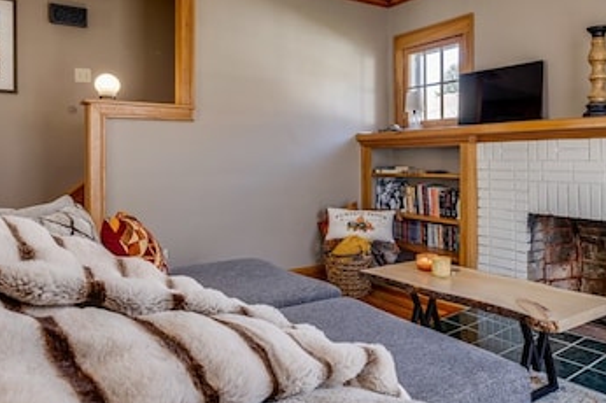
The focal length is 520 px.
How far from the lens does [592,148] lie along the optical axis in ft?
9.03

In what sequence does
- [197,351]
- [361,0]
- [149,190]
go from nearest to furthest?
[197,351]
[149,190]
[361,0]

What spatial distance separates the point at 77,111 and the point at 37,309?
428 centimetres

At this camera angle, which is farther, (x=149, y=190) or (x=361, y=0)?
(x=361, y=0)

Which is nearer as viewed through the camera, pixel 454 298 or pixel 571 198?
pixel 454 298

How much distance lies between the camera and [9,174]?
431 cm

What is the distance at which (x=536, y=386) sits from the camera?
221 cm

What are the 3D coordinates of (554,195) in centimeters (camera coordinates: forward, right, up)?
(298, 156, 4)

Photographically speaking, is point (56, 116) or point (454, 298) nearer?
point (454, 298)

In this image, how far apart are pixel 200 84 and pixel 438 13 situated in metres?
2.02

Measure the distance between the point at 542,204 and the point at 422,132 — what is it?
1094mm

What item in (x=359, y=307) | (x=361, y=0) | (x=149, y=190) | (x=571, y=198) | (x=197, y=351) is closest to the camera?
(x=197, y=351)

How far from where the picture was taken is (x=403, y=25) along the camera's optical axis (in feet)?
14.9

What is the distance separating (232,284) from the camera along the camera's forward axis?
2.55m

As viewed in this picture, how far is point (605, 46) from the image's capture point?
2733 millimetres

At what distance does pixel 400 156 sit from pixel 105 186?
7.82ft

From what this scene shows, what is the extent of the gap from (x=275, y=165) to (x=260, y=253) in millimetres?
713

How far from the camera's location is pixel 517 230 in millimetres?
3238

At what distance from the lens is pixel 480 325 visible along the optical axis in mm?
3079

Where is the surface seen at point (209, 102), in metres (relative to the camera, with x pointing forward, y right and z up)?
(3.98, -0.67, 0.75)

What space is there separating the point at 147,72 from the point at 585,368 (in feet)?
13.3

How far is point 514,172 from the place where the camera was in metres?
3.24

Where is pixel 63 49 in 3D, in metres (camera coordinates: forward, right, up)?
(4.40, -1.86, 1.22)
